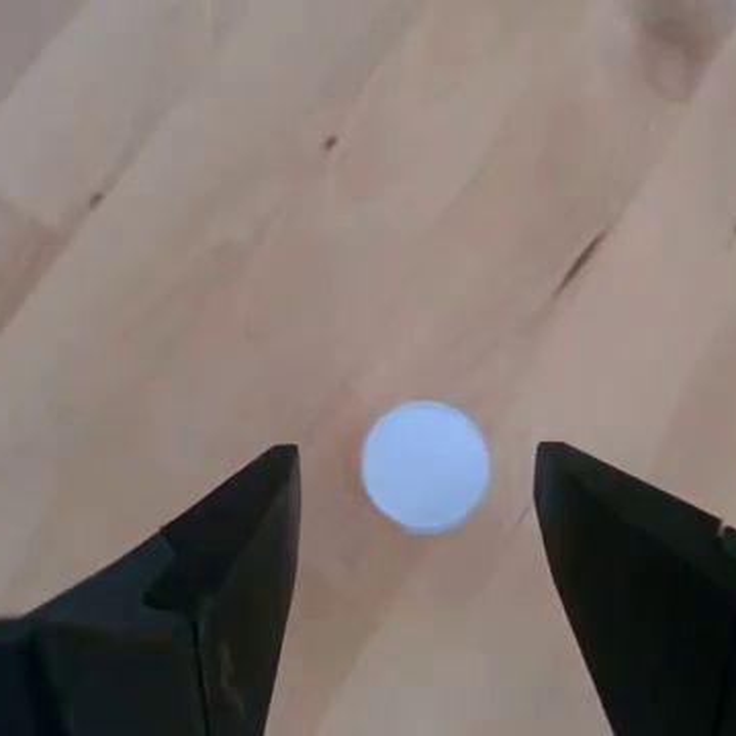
<question>Across, is the white cap bigger than 1.2 centimeters? Format: JSON</question>
<answer>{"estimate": true}</answer>
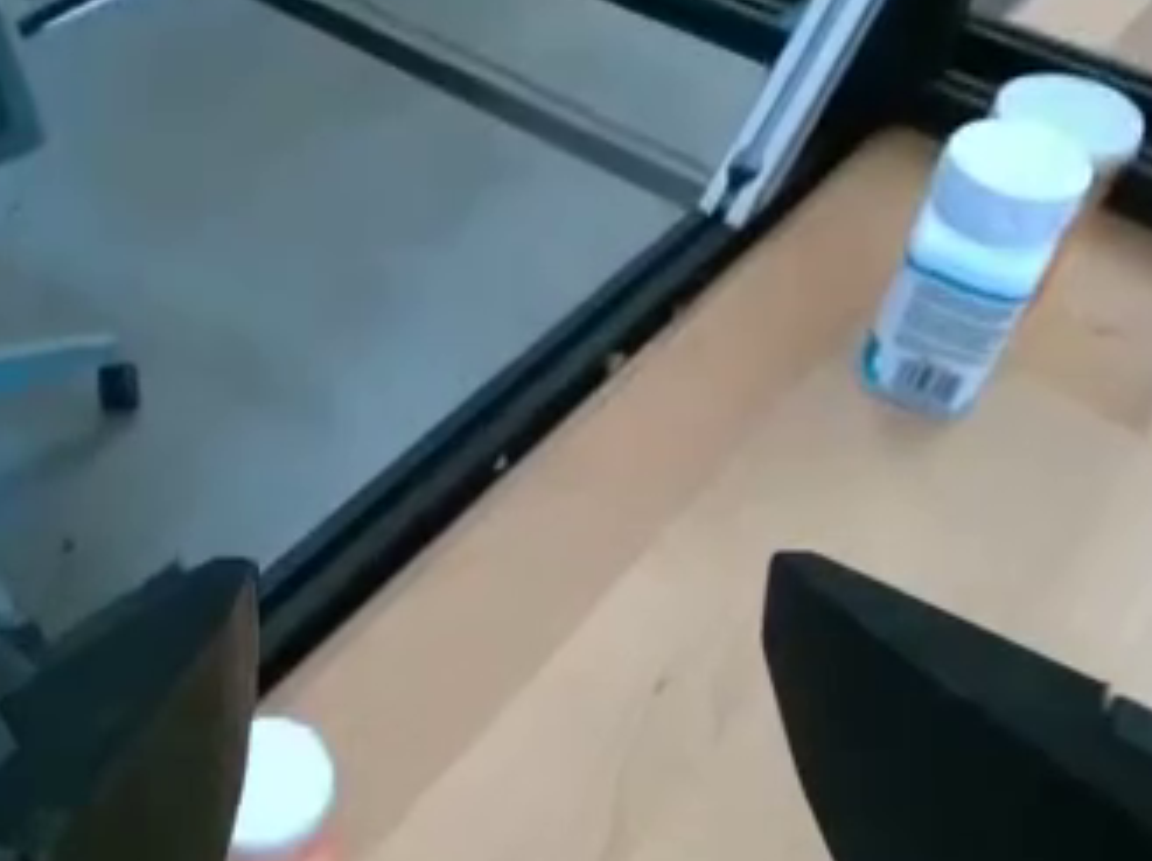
<question>Across, is the white medicine bottle seen at (1013, 176) bigger than 6 centimeters? Format: JSON</question>
<answer>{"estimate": false}</answer>
